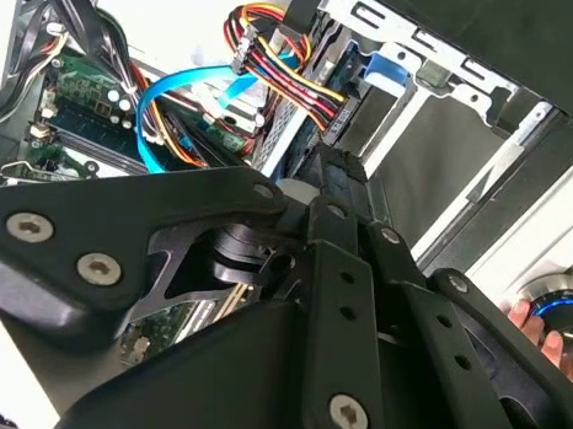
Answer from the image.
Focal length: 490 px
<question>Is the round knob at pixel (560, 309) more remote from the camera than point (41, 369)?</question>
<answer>Yes</answer>
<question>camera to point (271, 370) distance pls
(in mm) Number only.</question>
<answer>74</answer>
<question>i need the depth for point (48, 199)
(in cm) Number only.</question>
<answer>7.9</answer>
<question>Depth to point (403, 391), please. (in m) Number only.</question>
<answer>0.082</answer>
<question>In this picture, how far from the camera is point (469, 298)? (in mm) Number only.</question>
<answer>113</answer>
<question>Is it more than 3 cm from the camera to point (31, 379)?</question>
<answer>Yes</answer>
